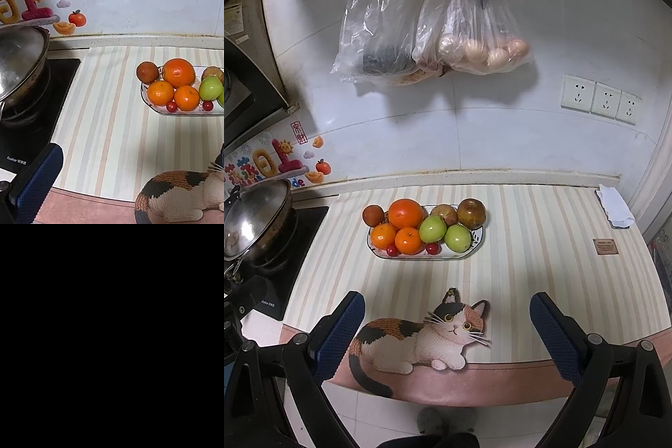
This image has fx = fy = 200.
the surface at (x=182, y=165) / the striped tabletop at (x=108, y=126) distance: 20 cm
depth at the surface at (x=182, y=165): 39 cm
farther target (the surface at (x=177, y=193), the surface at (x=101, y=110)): the surface at (x=101, y=110)
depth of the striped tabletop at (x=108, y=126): 48 cm
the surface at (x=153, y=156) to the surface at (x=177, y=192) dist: 10 cm
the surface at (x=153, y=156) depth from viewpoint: 42 cm
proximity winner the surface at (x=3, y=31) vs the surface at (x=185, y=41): the surface at (x=3, y=31)
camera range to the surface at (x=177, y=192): 36 cm
